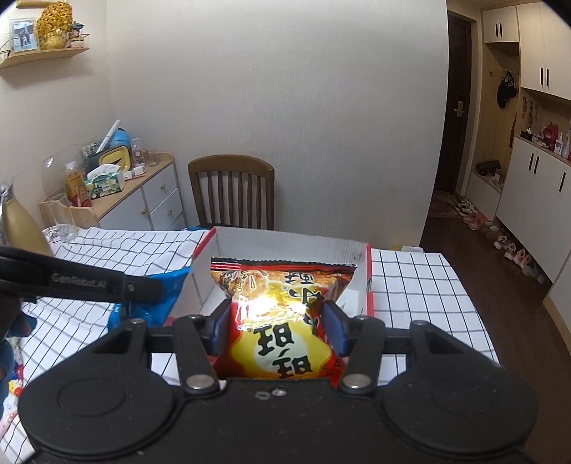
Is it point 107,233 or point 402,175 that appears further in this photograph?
point 402,175

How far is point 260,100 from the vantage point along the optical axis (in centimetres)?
99.3

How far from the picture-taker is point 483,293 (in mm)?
1374

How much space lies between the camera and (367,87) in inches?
35.74

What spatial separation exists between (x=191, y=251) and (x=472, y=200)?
284.1cm

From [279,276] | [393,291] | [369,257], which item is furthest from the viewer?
[393,291]

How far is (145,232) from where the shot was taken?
655 mm

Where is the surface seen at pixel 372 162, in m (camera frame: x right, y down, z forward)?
(0.410, -0.362, 1.093)

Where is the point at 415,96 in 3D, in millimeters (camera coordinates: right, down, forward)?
(571, -621, 892)

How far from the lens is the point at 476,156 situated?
2.150 m

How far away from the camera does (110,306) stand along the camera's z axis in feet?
1.427

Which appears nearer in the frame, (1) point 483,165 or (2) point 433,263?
(2) point 433,263

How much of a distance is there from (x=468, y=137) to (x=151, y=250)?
3.035 metres

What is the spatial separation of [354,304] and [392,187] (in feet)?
2.899

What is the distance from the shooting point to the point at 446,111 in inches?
83.26

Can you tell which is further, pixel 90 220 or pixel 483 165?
pixel 483 165

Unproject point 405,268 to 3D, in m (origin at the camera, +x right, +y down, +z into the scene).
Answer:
(0.261, 0.052, 0.512)

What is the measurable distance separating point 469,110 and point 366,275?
2895 mm

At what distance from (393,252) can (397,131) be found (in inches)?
28.11

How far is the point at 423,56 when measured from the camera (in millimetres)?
778

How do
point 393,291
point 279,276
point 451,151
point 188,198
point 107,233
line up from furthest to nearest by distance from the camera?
point 451,151 > point 188,198 > point 107,233 > point 393,291 > point 279,276

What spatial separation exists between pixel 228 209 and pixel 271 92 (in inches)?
23.15

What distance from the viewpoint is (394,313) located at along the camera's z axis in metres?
0.419
